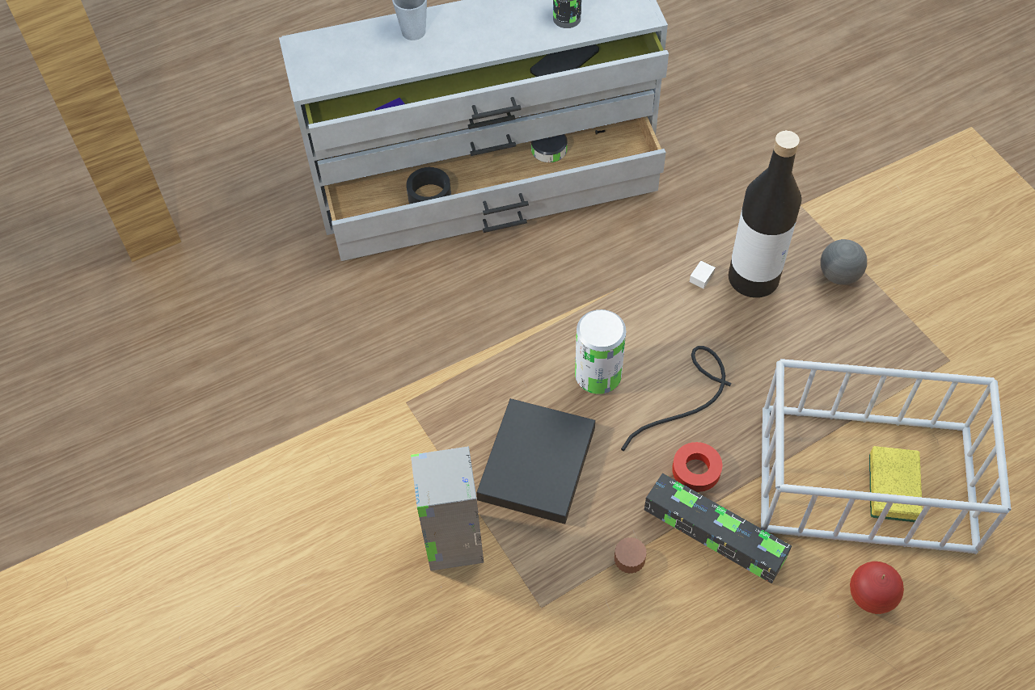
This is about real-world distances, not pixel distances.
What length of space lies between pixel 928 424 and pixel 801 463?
18.4 centimetres

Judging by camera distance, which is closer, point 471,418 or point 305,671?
point 305,671

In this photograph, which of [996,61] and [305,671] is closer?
[305,671]

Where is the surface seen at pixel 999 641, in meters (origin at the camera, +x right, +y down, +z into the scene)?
(0.596, 0.367, 1.512)

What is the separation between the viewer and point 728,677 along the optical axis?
1.50 m

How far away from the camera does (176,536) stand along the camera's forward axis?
1.61 m

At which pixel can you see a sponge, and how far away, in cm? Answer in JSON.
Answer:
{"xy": [895, 480], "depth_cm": 160.4}

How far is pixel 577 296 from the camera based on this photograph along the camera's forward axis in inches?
109.04

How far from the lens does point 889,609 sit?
150.2cm

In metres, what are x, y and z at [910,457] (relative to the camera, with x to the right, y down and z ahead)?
(0.522, 0.150, 1.621)

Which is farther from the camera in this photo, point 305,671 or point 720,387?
point 720,387

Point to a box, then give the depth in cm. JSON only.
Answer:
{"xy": [536, 460], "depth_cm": 163.0}

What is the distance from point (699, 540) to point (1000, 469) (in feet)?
1.24

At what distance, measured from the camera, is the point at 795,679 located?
149.2 cm

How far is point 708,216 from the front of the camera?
2885mm

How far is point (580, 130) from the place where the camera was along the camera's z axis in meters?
2.81

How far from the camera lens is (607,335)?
63.76 inches

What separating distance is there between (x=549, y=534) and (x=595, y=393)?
22.0 centimetres

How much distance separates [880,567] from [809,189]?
1576 millimetres
